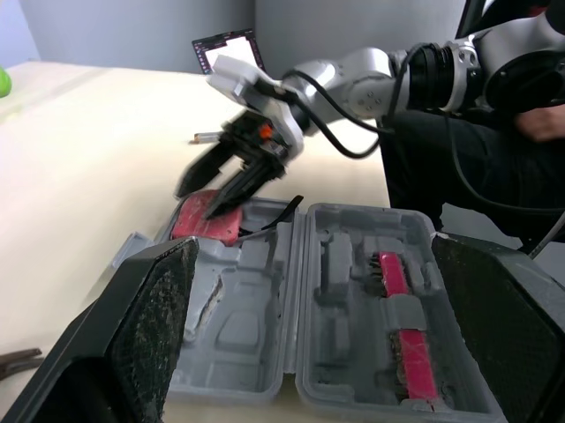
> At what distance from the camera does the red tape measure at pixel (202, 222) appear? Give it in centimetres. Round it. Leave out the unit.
31
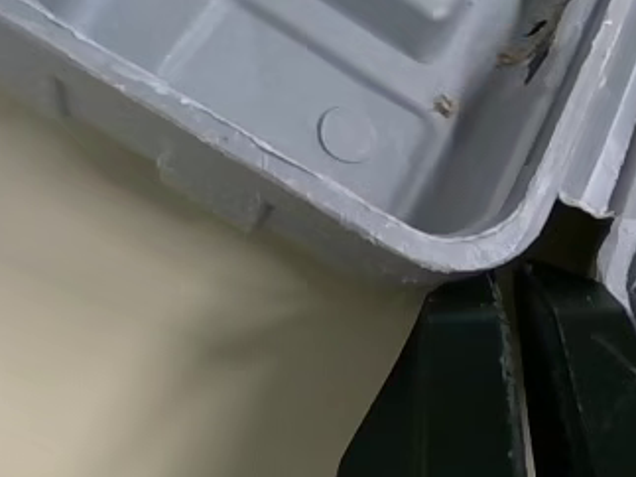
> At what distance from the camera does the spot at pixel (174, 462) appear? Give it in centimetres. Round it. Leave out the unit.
10
